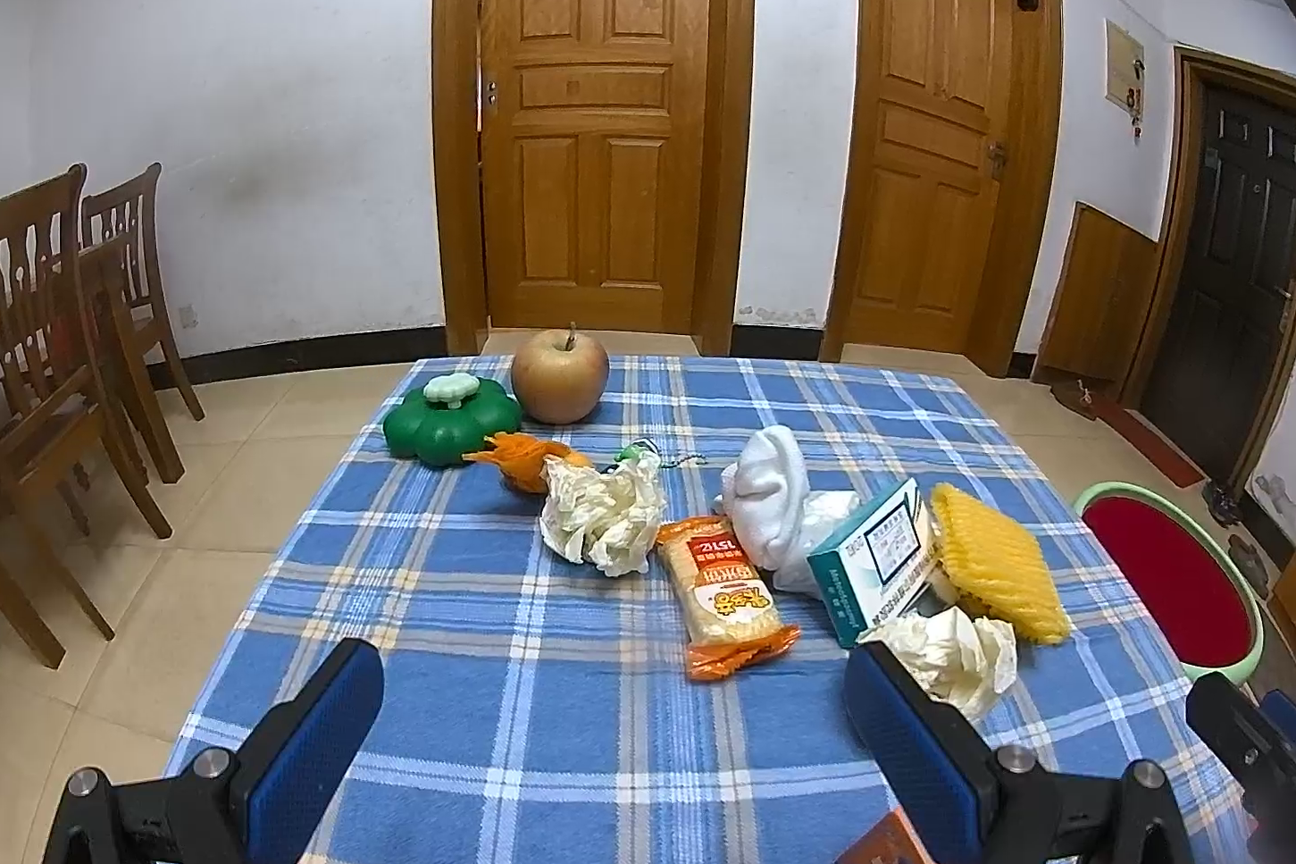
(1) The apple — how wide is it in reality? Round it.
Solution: 7 cm
